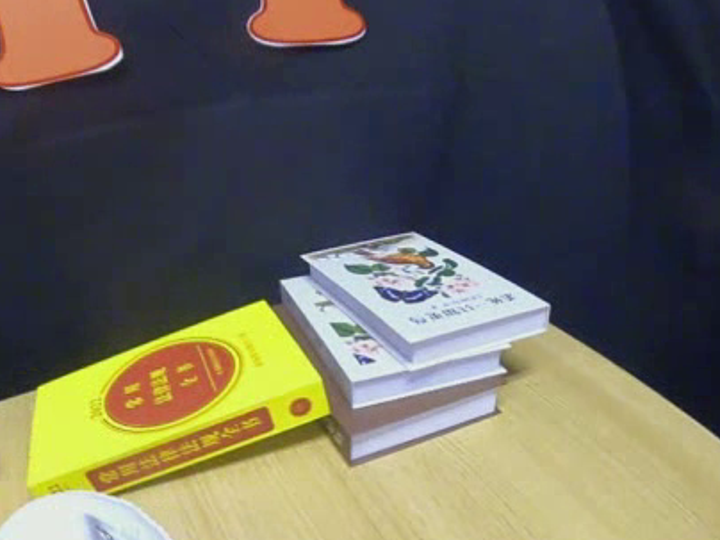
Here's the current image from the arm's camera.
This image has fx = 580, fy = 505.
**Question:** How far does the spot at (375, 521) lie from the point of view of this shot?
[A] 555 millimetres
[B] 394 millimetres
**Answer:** [B]

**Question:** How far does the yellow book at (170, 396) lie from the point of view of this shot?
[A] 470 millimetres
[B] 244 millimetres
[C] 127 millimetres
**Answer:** [A]

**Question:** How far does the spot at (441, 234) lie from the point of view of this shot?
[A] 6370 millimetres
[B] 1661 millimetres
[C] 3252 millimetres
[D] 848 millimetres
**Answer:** [D]

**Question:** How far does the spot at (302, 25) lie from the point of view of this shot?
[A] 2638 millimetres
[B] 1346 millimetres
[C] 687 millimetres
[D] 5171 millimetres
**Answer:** [C]

